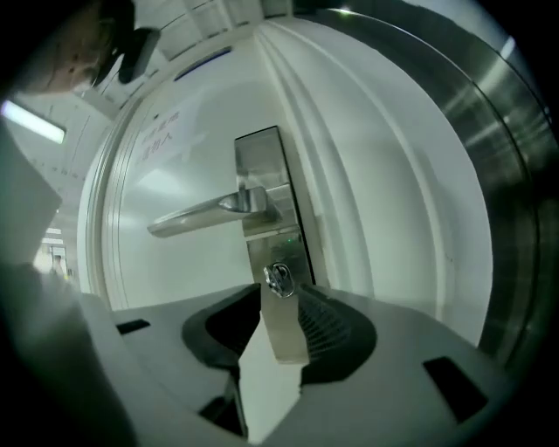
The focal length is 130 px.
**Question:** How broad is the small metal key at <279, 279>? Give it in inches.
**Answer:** 1.1 inches

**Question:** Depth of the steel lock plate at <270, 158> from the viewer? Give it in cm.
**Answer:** 16.1 centimeters

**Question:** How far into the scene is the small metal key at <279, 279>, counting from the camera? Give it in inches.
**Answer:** 5.3 inches

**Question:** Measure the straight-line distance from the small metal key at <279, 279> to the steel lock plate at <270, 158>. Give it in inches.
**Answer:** 5.8 inches

